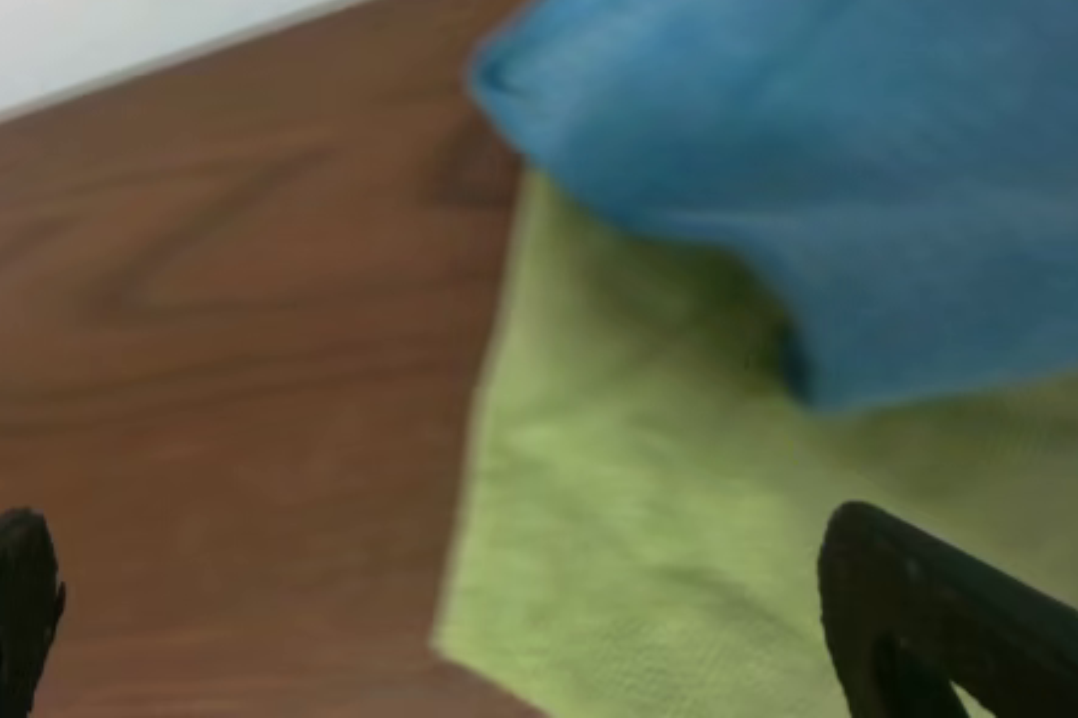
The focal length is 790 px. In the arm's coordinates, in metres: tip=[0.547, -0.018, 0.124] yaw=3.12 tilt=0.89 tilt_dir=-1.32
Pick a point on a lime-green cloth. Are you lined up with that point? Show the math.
Lime-green cloth: pixel (658, 487)
Where the gripper would land if lowered vertically: (570, 598)
Error right in the picture ≈ 0.022 m
Error up in the picture ≈ 0.025 m
Picture right, in the arm's axes = (cos(yaw), sin(yaw)) = (cos(3.12), sin(3.12)) = (-1.000, 0.022)
Picture up, in the arm's axes = (-sin(yaw), cos(yaw)) = (-0.022, -1.000)
Move = error right × picture right + error up × picture up = 0.022 × (-1.000, 0.022) + 0.025 × (-0.022, -1.000) = (-0.023, -0.025) m
Goal = tip + move = (0.547, -0.018) + (-0.023, -0.025) = (0.524, -0.043) m
Length of the move = √((-0.023)² + (-0.025)²) = 0.034 m
Lined up (within 0.02 m)? 0.034 ≥ 0.02, so no
